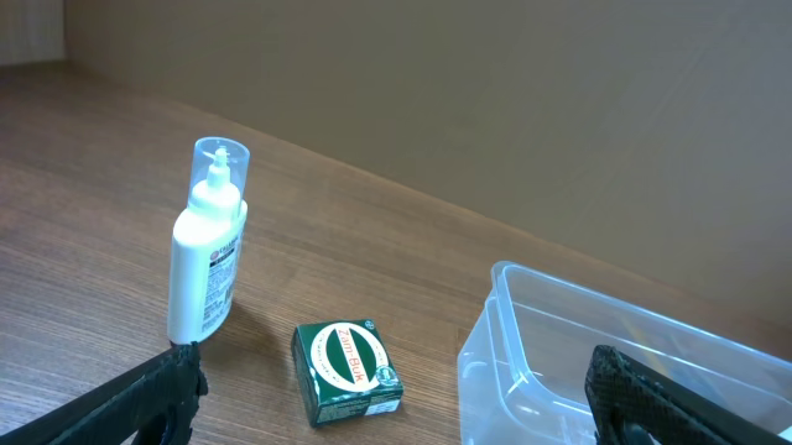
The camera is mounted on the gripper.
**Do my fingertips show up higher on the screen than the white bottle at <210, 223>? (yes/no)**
No.

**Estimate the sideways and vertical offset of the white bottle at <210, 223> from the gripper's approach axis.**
To center the white bottle at <210, 223> on the tool axis, the gripper moves 10.6 centimetres to the left and 2.9 centimetres down.

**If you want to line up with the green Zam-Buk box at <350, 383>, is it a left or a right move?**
I'm going with left.

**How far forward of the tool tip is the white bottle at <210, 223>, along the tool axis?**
13.5 centimetres or so.

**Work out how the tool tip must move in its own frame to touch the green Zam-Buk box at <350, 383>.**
The gripper should go 2.9 centimetres to the left, 13.5 centimetres down and 11.6 centimetres forward.

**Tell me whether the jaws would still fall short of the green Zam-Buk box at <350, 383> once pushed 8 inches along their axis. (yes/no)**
No

